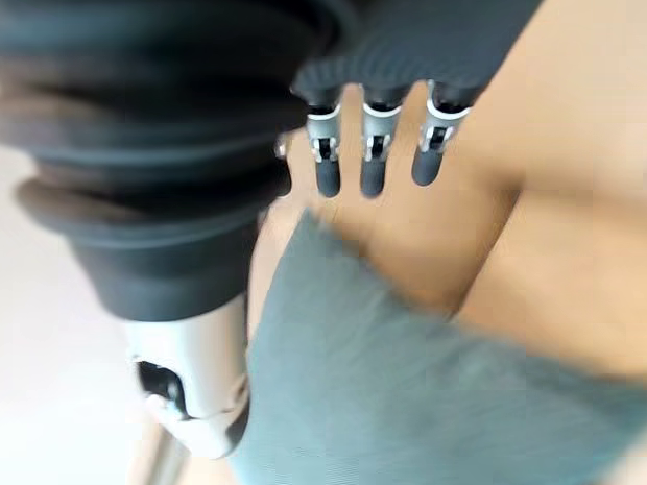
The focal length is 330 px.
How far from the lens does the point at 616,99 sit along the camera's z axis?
25.9 cm

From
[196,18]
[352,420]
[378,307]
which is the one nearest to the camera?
[196,18]

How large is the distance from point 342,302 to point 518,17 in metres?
0.383

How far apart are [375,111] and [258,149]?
9.5 cm

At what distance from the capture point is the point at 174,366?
74mm

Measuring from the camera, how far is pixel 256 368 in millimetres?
459

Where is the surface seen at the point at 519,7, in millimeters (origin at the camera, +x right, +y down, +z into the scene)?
(41, -49, 73)

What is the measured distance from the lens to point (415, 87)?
49.7cm

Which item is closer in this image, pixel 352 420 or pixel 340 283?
pixel 352 420

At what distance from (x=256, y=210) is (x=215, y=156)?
0.52 inches

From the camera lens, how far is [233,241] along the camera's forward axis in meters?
0.063

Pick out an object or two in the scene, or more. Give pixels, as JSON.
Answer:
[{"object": "cushion", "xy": [409, 396]}]

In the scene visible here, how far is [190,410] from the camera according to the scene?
9.4 cm

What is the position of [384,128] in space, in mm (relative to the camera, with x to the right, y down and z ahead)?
(27, -51, 153)

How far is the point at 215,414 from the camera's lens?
3.90 inches

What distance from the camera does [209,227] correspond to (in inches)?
2.20

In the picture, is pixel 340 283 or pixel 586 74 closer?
pixel 586 74

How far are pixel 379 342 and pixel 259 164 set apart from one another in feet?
1.132
